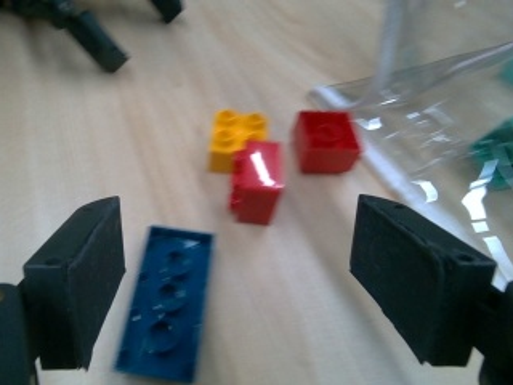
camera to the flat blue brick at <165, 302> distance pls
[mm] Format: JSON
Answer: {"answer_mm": 150}
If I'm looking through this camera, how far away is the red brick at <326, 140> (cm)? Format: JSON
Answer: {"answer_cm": 19.4}
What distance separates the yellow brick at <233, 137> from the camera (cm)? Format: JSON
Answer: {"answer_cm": 19.0}
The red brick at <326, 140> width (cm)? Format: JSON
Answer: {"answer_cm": 3.5}
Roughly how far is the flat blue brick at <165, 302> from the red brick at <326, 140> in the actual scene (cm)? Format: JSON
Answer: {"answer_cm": 12.2}
